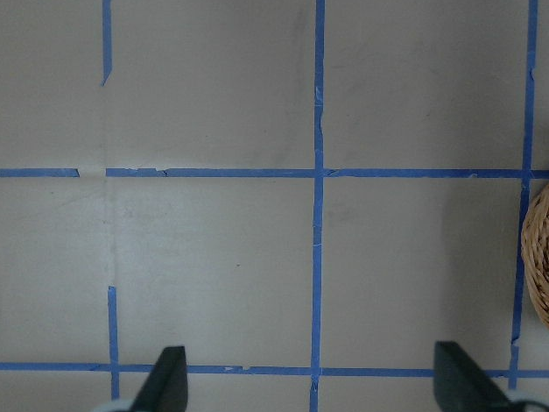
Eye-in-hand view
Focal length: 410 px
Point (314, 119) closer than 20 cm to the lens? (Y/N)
N.
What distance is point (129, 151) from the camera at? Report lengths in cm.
47.5 cm.
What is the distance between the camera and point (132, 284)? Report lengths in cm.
49.1 cm.
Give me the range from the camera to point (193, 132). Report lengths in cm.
47.1 cm.
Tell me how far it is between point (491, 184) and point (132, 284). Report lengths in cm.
43.9 cm.
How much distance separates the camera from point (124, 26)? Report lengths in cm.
46.1 cm.
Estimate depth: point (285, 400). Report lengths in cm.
50.0 cm.
